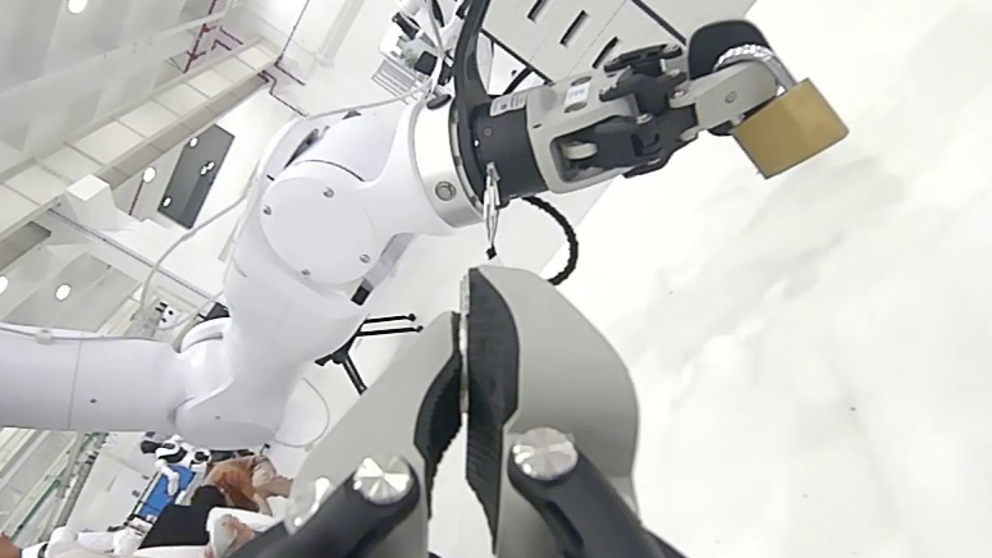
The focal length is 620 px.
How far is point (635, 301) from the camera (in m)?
0.442
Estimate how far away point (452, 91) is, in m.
0.333
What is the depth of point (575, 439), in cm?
9.6
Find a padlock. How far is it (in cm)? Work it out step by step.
Position in the image: (791, 129)
Endpoints: (770, 101), (808, 159)
Size in pixels = √((808 - 770)² + (159 - 101)²) = 69 px
Physical size ≈ 3.2 cm
Depth = focal length · physical size / size in pixels = 620 · 3.2 / 69 = 28.8 cm
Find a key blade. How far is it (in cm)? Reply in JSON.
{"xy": [489, 214], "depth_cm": 33.6}
